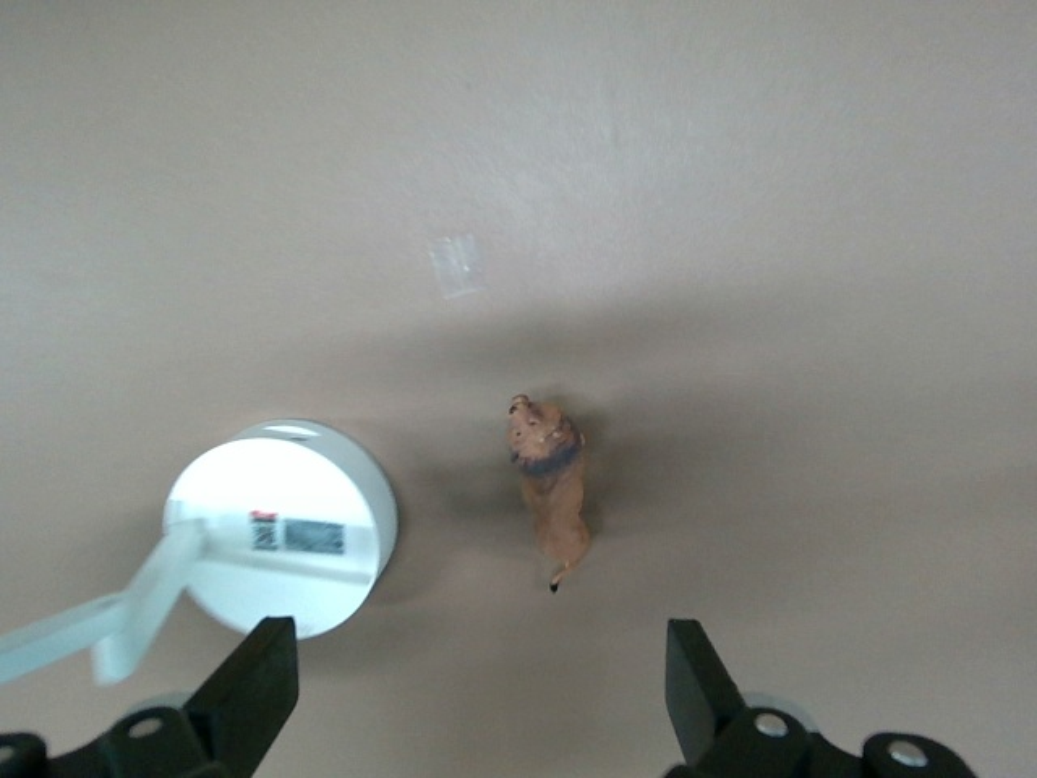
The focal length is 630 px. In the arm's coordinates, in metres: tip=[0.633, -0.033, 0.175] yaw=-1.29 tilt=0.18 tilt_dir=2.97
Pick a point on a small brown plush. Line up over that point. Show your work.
Small brown plush: at (545, 441)
Going straight down, the gripper lands at: (521, 468)
Offset right in the picture ≈ 0.011 m
Offset up in the picture ≈ 0.014 m
Picture right, in the arm's axes = (cos(yaw), sin(yaw)) = (cos(-1.29), sin(-1.29)) = (0.277, -0.961)
Picture up, in the arm's axes = (-sin(yaw), cos(yaw)) = (0.961, 0.277)
Move = offset right × picture right + offset up × picture up = 0.011 × (0.277, -0.961) + 0.014 × (0.961, 0.277) = (0.017, -0.007) m
Goal = tip + move = (0.633, -0.033) + (0.017, -0.007) = (0.650, -0.040) m
Length of the move = √(0.017² + (-0.007)²) = 0.018 m
Lined up before the move (within 0.02 m)? 0.018 < 0.02, so yes
